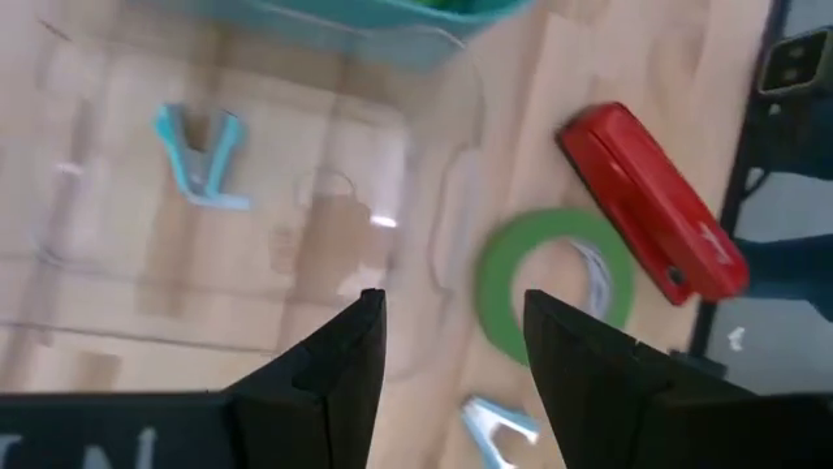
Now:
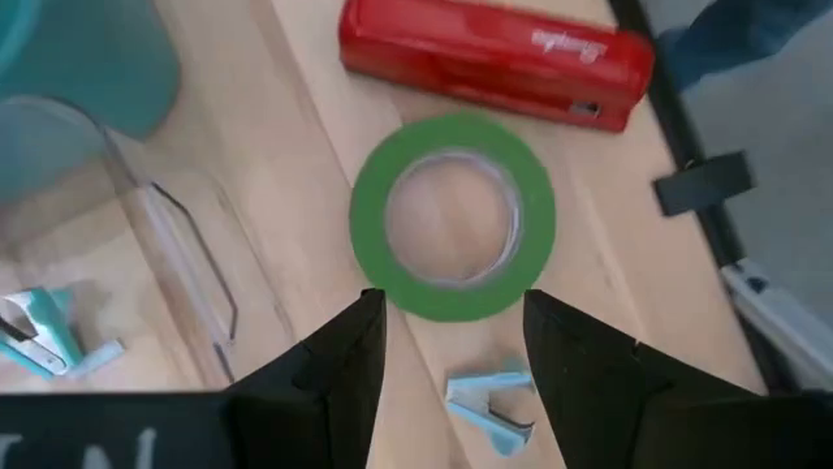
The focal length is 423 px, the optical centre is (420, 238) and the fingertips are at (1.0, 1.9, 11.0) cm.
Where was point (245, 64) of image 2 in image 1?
[495, 78]
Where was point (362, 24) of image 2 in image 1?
[606, 130]
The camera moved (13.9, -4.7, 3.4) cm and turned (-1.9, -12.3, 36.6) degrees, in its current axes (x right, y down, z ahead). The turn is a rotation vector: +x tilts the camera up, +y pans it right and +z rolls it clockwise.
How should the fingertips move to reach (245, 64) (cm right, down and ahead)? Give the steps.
Match in image 1: (495, 78)
Lens distortion: small
Without the rotation = (495, 78) rotated by (1.9, 12.3, -36.6) degrees = (465, 14)
Parallax in x = 465 - 245 = 220 px
Pixels from centre = 465 - 420 = 45 px
Depth = (focal length * move right - pixels from centre * move ahead) / parallax = (423 * 13.9 - 45 * 3.4) / 220 = (5879.7 - 153) / 220 = 5726.7 / 220 = 26.0 cm
Right of the camera ~ -10.9 cm
Down from the camera ~ -10.8 cm
Offset = (right, down, depth) - fingertips = (-10.9, -10.8, 26.0) - (1.0, 1.9, 11.0) = (-11.9, -12.7, 15.0) cm
If I closed now, would that point be between the fingertips? no
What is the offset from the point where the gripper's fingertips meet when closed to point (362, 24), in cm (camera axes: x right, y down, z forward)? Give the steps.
Match in image 1: (606, 130)
Lens distortion: small
Without the rotation = (606, 130) rotated by (1.9, 12.3, -36.6) degrees = (600, -27)
Parallax in x = 600 - 362 = 238 px
Pixels from centre = 600 - 420 = 180 px
Depth = (focal length * move right - pixels from centre * move ahead) / parallax = (423 * 13.9 - 180 * 3.4) / 238 = (5879.7 - 612) / 238 = 5267.7 / 238 = 22.1 cm
Right of the camera = (x - centre x) * depth / focal length = (362 - 420) * 22.1 / 423 = -3.0 cm
Down from the camera = (y - centre y) * depth / focal length = (24 - 238) * 22.1 / 423 = -11.2 cm
Offset = (right, down, depth) - fingertips = (-3.0, -11.2, 22.1) - (1.0, 1.9, 11.0) = (-4.0, -13.1, 11.1) cm
If I closed now, would that point be between the fingertips? no
